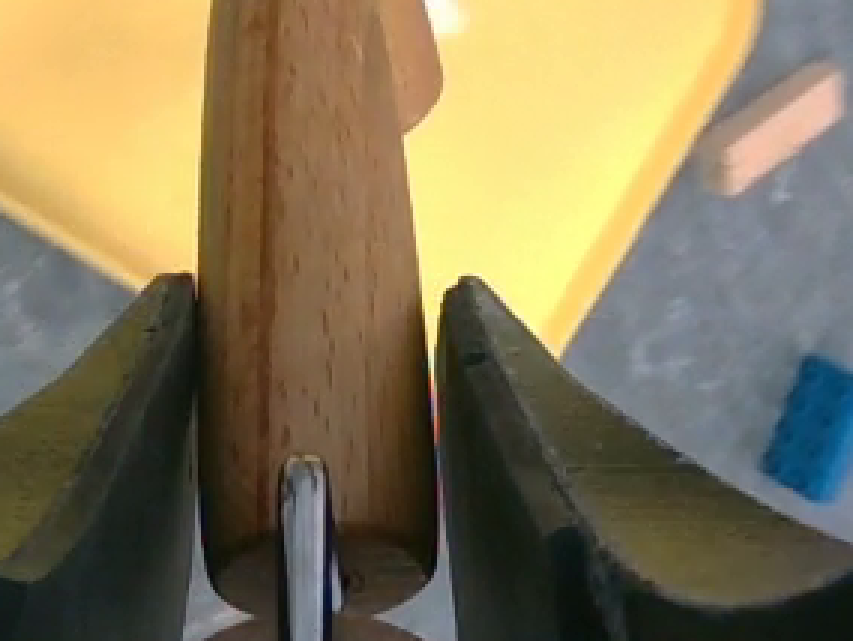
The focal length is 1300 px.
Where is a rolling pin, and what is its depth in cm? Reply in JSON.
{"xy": [306, 235], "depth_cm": 13.6}
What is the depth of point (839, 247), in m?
0.61
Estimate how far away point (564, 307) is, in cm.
48.3
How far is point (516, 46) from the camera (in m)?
0.43
